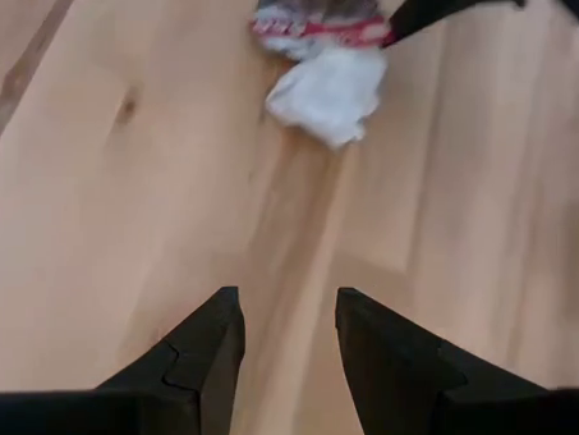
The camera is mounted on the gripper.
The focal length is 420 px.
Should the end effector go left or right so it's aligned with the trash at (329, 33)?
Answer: Right.
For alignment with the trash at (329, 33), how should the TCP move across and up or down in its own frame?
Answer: 1.3 in right / 3.3 in up.
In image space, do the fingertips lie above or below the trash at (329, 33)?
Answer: Below.
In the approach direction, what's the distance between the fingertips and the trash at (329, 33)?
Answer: Roughly 6.5 in.
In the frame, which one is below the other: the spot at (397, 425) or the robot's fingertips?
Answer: The spot at (397, 425).
